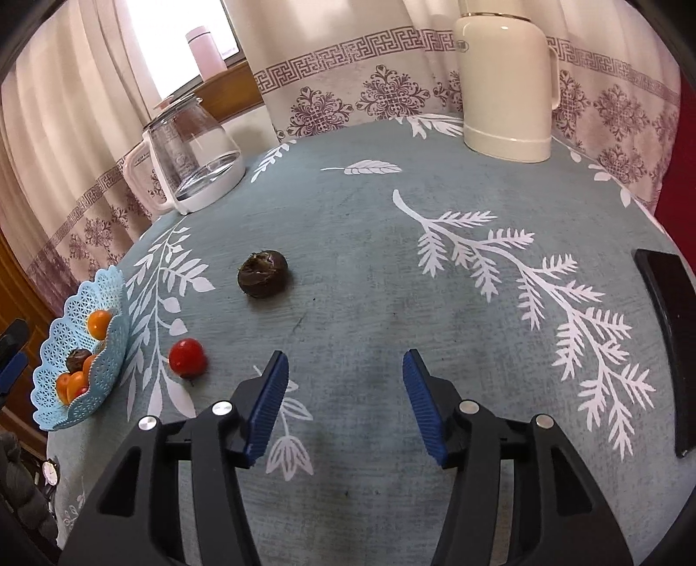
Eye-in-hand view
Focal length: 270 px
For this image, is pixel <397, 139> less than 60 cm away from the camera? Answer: yes
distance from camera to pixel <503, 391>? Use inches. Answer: approximately 4.2 in
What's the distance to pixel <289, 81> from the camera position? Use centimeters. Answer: approximately 39.6 cm
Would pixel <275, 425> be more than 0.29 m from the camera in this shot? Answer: no
